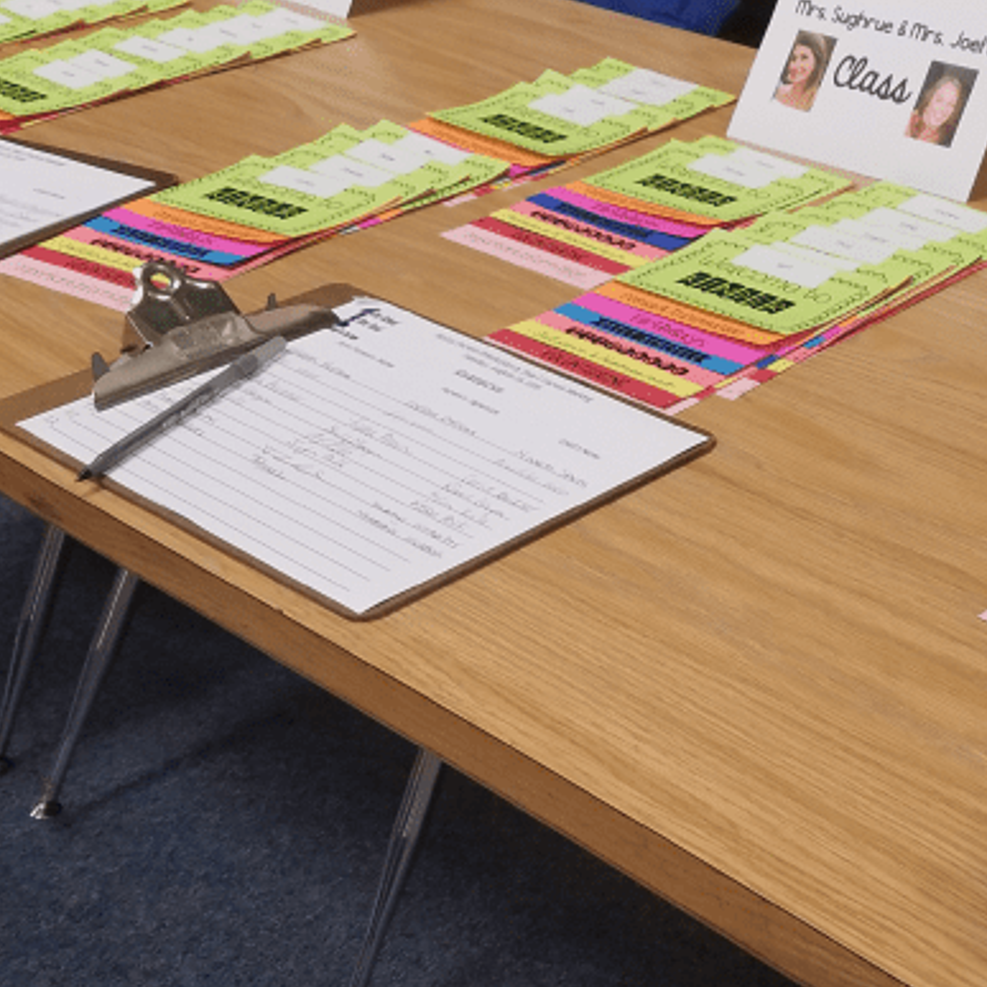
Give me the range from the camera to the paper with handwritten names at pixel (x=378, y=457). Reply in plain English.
It's roughly 110.2 cm from the lens.
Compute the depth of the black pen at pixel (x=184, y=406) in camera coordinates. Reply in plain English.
Around 115.1 cm.
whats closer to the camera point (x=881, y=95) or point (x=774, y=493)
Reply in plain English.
Point (x=774, y=493) is closer to the camera.
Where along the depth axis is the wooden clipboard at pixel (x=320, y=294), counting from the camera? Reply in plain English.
126.0 cm, roughly.
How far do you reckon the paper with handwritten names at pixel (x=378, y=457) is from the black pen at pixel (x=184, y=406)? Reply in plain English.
11.6 cm
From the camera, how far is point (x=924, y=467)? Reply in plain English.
Somewhere near 110.4 cm.
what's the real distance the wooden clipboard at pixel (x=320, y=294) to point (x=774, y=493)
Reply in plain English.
Somewhere around 31.6 cm.
